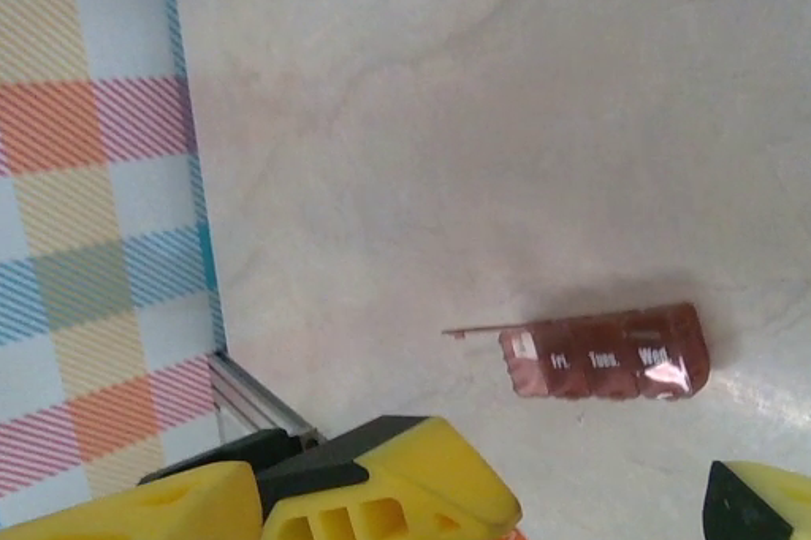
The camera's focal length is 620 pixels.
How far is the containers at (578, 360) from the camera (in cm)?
31.8
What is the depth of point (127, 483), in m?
0.775
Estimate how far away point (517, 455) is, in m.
0.396
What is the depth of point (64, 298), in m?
0.673
